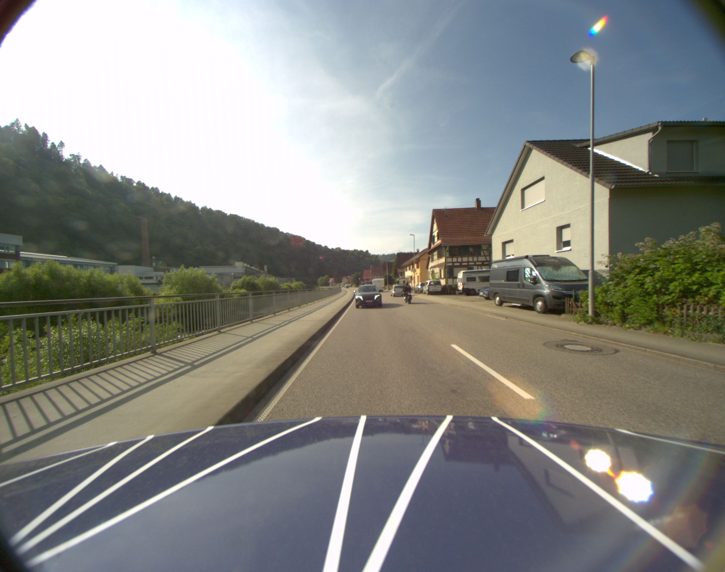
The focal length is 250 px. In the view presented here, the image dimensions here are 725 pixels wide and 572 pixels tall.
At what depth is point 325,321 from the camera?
36.7 feet

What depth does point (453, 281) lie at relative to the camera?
2975cm

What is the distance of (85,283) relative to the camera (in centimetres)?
2996

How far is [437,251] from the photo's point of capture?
1310 inches

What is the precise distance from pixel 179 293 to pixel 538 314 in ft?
187

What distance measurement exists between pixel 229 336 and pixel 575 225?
49.1 ft

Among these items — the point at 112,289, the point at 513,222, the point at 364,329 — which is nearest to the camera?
the point at 364,329

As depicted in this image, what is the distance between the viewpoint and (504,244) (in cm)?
1754

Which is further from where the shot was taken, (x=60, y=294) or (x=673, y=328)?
(x=60, y=294)

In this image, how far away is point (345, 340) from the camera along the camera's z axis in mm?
8009

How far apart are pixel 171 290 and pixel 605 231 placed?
2296 inches

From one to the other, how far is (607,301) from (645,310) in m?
0.89

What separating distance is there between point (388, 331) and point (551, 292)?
21.8 feet

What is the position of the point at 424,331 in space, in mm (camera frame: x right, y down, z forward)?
(2146, 1498, 8981)

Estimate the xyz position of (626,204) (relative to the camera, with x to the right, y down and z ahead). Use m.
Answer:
(10.37, -3.33, 10.05)

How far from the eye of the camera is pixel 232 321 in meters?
8.62

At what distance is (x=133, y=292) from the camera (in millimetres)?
36610

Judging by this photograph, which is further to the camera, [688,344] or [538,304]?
[538,304]

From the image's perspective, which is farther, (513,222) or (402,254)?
(402,254)

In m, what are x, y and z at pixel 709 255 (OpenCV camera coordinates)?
(7.38, -0.71, 5.44)

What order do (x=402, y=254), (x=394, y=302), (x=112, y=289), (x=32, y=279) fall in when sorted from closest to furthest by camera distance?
(x=394, y=302) → (x=32, y=279) → (x=112, y=289) → (x=402, y=254)

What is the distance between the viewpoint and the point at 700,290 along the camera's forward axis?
540 centimetres

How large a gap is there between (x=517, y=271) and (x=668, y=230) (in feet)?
17.8
